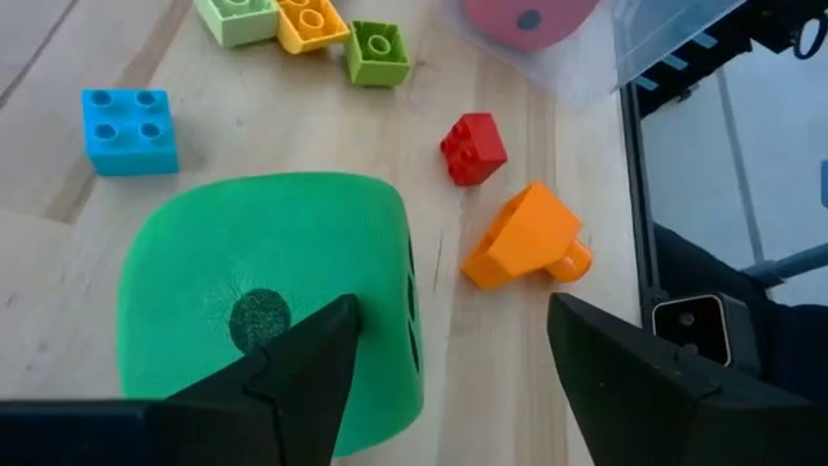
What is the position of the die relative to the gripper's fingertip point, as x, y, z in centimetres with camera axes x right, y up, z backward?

[-5.0, -0.4, 0.0]

